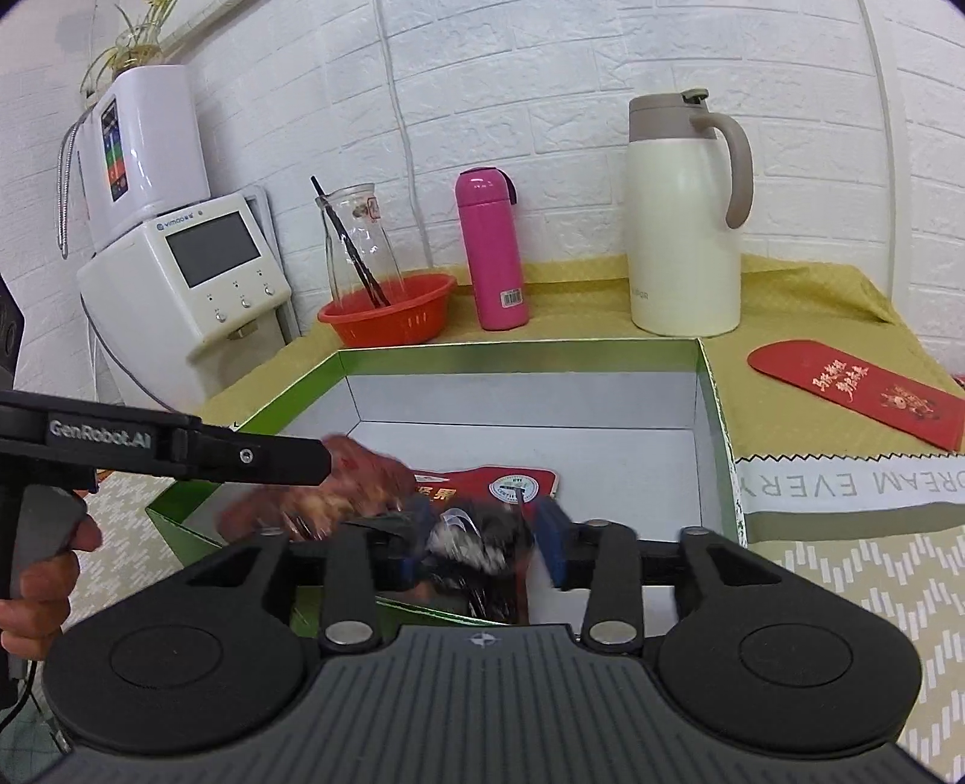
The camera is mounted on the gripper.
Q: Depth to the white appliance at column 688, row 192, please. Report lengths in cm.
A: I'd say 37.8cm.
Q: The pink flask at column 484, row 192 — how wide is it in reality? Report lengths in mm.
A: Roughly 61mm.
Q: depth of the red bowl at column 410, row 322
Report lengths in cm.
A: Roughly 51.9cm from the viewpoint.
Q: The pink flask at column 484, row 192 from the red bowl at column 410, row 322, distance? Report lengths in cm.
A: Roughly 17.5cm in a straight line.
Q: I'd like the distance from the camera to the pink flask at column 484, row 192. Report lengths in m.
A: About 0.483m from the camera.
